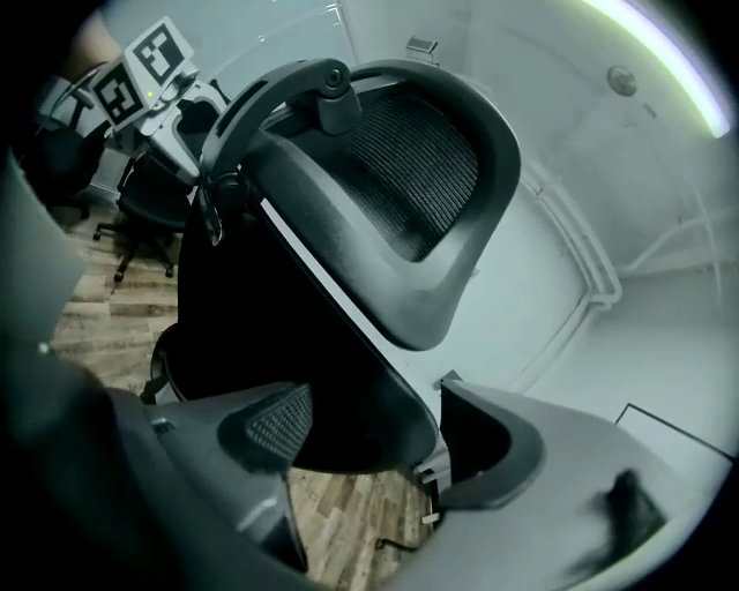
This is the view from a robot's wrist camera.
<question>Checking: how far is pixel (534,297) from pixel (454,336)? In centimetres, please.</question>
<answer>98.5 centimetres</answer>
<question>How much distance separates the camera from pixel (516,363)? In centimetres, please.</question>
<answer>144.8 centimetres</answer>
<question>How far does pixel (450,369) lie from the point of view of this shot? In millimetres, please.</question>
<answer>1550 millimetres</answer>
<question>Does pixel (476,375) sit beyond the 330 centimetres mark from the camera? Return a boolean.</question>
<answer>False</answer>
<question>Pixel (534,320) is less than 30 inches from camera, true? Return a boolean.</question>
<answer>False</answer>
